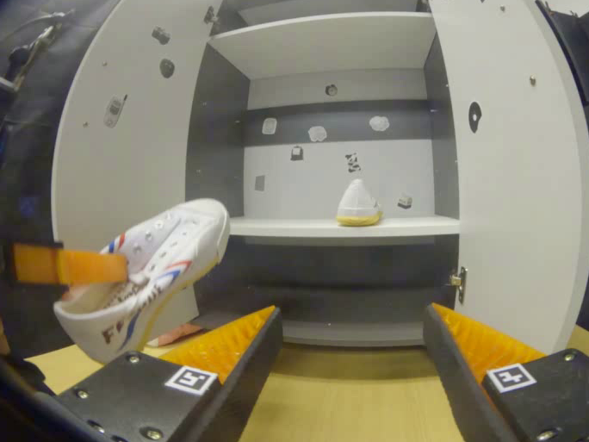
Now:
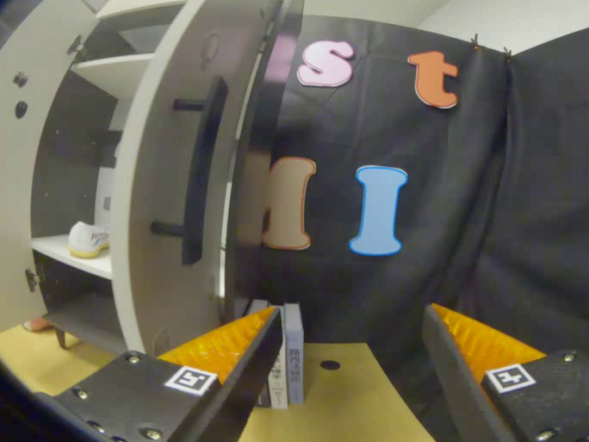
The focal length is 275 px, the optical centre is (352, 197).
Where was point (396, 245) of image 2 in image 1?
hidden
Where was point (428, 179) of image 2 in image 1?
hidden
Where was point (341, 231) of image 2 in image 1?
hidden
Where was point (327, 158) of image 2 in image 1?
hidden
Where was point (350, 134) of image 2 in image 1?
hidden
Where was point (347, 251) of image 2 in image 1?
hidden
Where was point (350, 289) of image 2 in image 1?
hidden
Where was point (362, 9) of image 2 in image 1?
out of view
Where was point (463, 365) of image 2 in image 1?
on the gripper
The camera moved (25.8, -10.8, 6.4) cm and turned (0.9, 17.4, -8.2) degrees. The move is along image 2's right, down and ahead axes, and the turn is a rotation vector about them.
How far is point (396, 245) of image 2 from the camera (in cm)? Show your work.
Same point in image 1: hidden, so can't triangulate
Estimated depth ≈ 87.6 cm
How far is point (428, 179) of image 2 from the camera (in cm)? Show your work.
Same point in image 1: hidden, so can't triangulate
Estimated depth ≈ 89.1 cm
